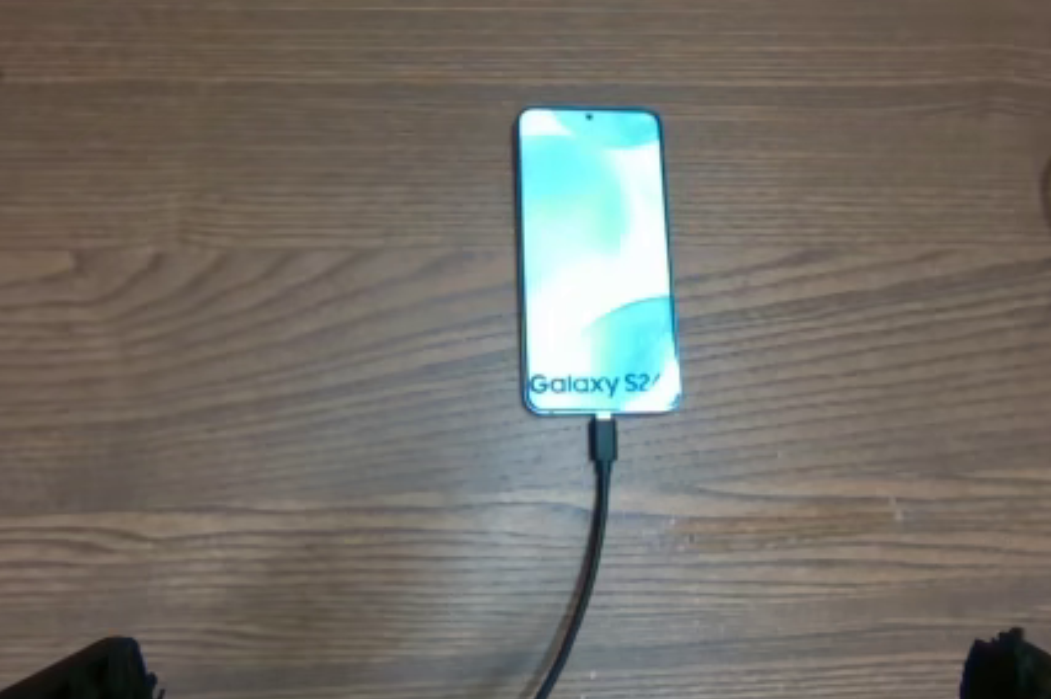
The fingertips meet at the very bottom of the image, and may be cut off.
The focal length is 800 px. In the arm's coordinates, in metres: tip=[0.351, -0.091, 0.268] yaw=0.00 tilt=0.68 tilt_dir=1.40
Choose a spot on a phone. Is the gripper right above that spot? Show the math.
Phone: at (599, 323)
Where the gripper would land: (456, 607)
Error right in the image ≈ 0.064 m
Error up in the image ≈ 0.134 m
Image right, in the arm's axes = (cos(yaw), sin(yaw)) = (cos(0.00), sin(0.00)) = (1.000, 0.000)
Image up, in the arm's axes = (-sin(yaw), cos(yaw)) = (0.000, 1.000)
Move = error right * image right + error up * image up = 0.064 * (1.000, 0.000) + 0.134 * (0.000, 1.000) = (0.064, 0.134) m
Goal = tip + move = (0.351, -0.091) + (0.064, 0.134) = (0.415, 0.043) m
Distance to move = sqrt(0.064^2 + 0.134^2) = 0.148 m
Lined up (within 0.02 m)? 0.148 >= 0.02, so no
